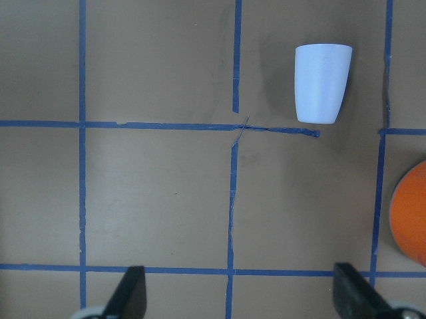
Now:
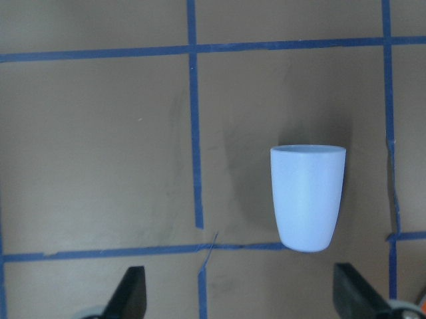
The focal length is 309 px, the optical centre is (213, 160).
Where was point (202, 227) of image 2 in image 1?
[237, 111]
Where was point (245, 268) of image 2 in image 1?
[268, 146]
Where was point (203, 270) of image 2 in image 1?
[236, 144]
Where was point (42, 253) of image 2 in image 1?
[115, 122]
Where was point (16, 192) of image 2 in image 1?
[99, 74]
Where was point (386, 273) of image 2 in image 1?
[376, 159]
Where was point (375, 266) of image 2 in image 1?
[367, 152]
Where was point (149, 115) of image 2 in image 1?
[204, 22]
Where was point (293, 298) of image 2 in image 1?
[303, 172]
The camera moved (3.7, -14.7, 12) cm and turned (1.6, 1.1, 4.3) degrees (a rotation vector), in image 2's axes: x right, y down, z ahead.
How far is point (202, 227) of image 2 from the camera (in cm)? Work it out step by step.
Same point in image 1: (237, 111)
Lens distortion: small
Without the rotation = (237, 111) rotated by (-1.6, -1.1, -4.3) degrees = (228, 118)
Parallax in y = 118 − 227 = -109 px
Pixels from centre = 118 − 160 = -42 px
Depth = (focal length × move down − pixels from centre × move ahead) ÷ parallax = (309 × (-14.7) − (-42) × 12) ÷ (-109) = (-4542.3 − (-504)) ÷ (-109) = -4038.3 ÷ (-109) = 37.0 cm
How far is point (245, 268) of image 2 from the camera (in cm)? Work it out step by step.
Same point in image 1: (268, 146)
Lens distortion: small
Without the rotation = (268, 146) rotated by (-1.6, -1.1, -4.3) degrees = (261, 151)
Parallax in y = 151 − 268 = -117 px
Pixels from centre = 151 − 160 = -9 px
Depth = (focal length × move down − pixels from centre × move ahead) ÷ parallax = (309 × (-14.7) − (-9) × 12) ÷ (-117) = (-4542.3 − (-108)) ÷ (-117) = -4434.3 ÷ (-117) = 37.9 cm
